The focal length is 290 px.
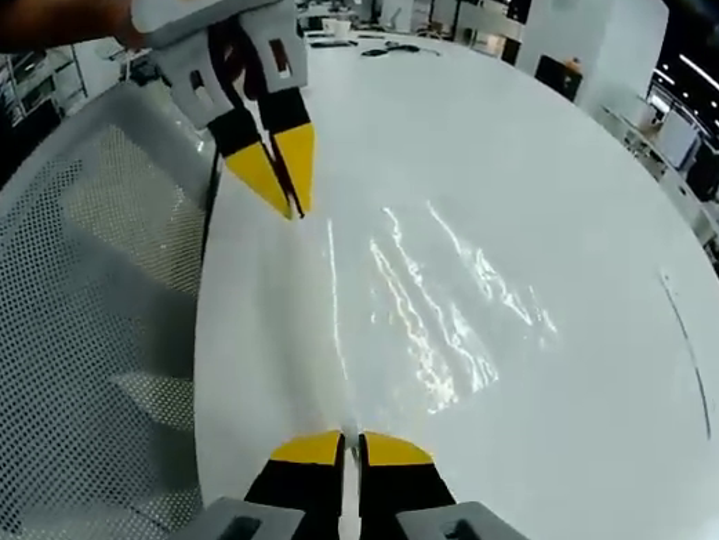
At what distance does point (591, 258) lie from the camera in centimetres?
27.1

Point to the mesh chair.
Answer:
(58, 366)

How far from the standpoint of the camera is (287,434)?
0.150 meters

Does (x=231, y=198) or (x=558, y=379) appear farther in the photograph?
(x=231, y=198)

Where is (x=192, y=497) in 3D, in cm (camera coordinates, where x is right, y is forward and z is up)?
(-10.2, 11.5, -13.7)

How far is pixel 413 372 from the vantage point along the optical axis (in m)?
0.181

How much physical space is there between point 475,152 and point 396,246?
0.233m

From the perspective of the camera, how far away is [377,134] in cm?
36.0

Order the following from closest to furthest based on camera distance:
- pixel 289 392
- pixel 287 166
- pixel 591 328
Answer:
1. pixel 287 166
2. pixel 289 392
3. pixel 591 328

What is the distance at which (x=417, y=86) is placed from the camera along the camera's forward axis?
0.528 meters

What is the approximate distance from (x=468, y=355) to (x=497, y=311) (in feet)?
0.163

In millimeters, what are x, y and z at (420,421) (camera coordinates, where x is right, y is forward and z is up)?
(39, 162, -94)

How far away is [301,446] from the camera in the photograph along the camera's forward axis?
0.282 ft

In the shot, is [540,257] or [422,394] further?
[540,257]

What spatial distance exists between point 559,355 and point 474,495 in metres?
0.134

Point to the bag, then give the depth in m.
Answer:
(445, 304), 0.214 m

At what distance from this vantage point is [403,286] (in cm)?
22.0

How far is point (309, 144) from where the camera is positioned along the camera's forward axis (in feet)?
0.481

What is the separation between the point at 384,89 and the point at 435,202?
1.153ft
